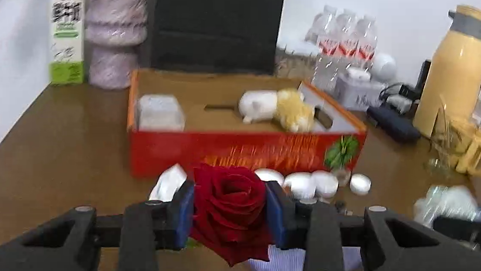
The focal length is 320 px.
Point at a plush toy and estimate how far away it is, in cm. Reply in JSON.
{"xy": [285, 106], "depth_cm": 55.0}
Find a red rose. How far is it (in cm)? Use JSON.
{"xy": [230, 224], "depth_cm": 13.4}
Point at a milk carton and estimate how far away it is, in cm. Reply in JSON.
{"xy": [67, 8], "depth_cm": 55.6}
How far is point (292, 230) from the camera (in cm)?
9.8
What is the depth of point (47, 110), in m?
0.498
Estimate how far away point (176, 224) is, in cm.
9.9
